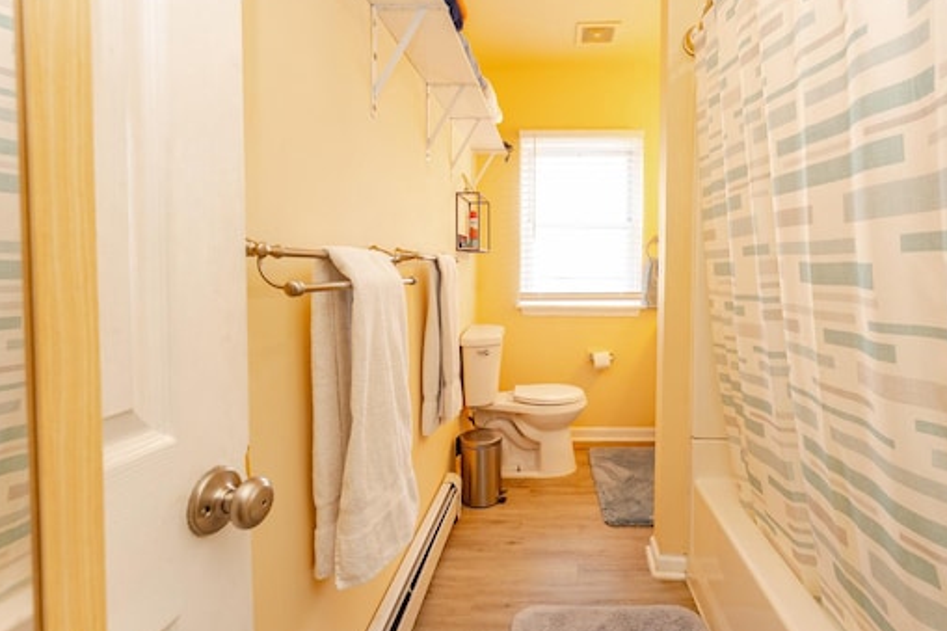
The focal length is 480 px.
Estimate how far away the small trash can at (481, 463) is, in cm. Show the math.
Edges: (479, 427), (482, 508)
True size ≈ 39.4 cm
Size in pixels = √((482 − 479)² + (508 − 427)²) = 81 px
Distance = focal length × true size ÷ size in pixels = 480 × 39.4 ÷ 81 = 233.5 cm
